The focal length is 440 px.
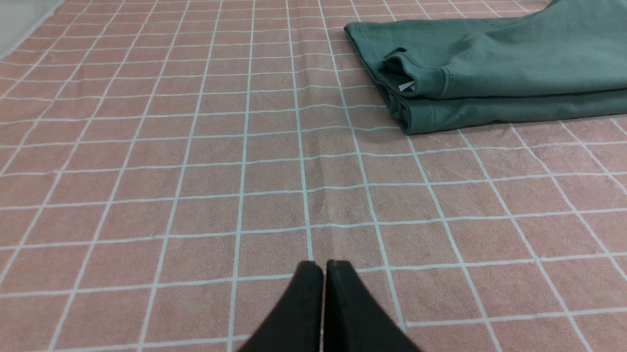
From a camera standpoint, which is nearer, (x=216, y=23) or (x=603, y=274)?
(x=603, y=274)

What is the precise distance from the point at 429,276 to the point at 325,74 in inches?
10.94

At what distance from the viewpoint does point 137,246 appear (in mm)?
296

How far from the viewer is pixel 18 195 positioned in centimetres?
33.4

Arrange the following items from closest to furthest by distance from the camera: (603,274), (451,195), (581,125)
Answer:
1. (603,274)
2. (451,195)
3. (581,125)

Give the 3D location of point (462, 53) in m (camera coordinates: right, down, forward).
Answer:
(0.140, -0.123, 0.424)

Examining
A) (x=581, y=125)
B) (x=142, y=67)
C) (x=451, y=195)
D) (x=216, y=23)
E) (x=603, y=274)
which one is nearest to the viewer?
(x=603, y=274)

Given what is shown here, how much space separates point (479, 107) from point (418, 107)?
56 millimetres

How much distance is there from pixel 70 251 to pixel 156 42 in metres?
0.337

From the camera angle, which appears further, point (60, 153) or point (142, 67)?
point (142, 67)

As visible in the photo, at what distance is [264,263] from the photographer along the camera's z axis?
284 mm

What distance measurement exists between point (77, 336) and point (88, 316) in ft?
0.043

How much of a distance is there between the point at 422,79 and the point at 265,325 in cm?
32.3

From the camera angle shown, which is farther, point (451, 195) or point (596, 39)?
point (596, 39)

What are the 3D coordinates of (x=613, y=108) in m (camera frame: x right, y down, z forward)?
(0.274, -0.068, 0.409)

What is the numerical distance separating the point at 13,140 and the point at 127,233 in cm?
17.5

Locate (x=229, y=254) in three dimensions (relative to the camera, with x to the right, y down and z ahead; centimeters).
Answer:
(-5.6, 4.8, 29.0)

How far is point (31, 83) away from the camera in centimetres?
46.6

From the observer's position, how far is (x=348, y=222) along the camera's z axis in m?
0.312

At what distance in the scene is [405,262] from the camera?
0.284m

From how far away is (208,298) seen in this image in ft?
0.867

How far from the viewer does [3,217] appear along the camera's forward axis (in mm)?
317

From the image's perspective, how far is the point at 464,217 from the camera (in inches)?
12.34
